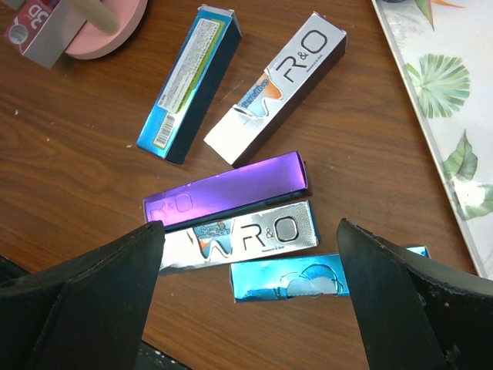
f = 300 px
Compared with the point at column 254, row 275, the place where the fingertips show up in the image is higher.
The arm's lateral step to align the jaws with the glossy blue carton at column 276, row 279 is 1.0 inches right.
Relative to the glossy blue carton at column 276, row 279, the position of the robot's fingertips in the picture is higher.
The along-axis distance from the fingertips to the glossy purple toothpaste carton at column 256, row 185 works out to 4.8 inches.
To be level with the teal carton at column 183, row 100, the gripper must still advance 9.0 inches.
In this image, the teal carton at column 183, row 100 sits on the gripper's left.
